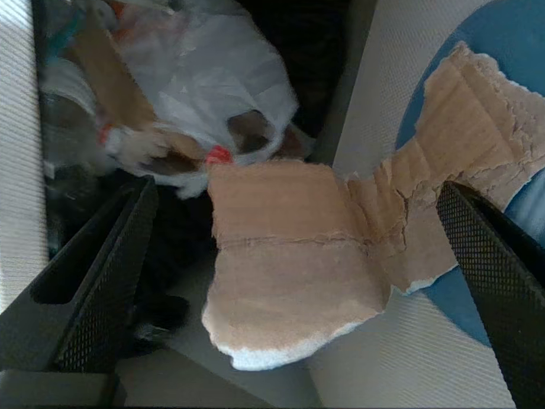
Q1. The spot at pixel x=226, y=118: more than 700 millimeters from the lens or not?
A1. no

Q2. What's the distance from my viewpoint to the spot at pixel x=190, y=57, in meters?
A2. around 0.303 meters

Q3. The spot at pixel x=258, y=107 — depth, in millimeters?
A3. around 320 millimeters

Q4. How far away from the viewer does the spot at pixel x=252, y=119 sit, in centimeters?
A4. around 32.5 centimeters

